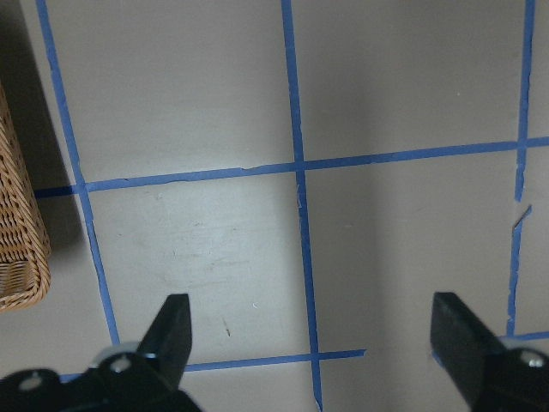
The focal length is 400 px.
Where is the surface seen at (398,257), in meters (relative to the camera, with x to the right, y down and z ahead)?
(0.133, 0.061, 0.459)

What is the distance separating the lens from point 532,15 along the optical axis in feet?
1.29

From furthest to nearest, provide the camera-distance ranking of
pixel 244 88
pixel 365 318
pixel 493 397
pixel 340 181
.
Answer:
pixel 365 318
pixel 340 181
pixel 244 88
pixel 493 397

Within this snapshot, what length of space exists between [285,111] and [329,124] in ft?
0.16

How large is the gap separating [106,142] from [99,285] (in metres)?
0.17

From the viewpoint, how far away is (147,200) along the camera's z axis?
0.44 meters

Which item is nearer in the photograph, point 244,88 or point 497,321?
point 244,88

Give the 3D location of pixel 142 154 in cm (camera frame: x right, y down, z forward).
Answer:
(-14.7, -5.2, 42.5)

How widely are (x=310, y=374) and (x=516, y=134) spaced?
1.193ft

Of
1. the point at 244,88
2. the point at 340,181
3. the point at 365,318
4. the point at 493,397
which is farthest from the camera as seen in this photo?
the point at 365,318

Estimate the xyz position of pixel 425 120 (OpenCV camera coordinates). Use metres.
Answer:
(0.150, -0.088, 0.419)

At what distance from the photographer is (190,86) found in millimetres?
407

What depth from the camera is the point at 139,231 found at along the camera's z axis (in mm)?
447

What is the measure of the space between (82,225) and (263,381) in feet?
0.94

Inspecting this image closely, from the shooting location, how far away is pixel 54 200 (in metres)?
0.44

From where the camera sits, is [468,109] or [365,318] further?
[365,318]

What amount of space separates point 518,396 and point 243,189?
0.37 metres

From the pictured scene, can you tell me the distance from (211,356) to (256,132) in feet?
0.91

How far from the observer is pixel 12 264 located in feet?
1.41

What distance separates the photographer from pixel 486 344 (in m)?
0.11

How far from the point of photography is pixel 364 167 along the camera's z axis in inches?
16.98

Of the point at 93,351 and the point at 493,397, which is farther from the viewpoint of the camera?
the point at 93,351

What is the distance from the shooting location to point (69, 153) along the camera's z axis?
16.67 inches
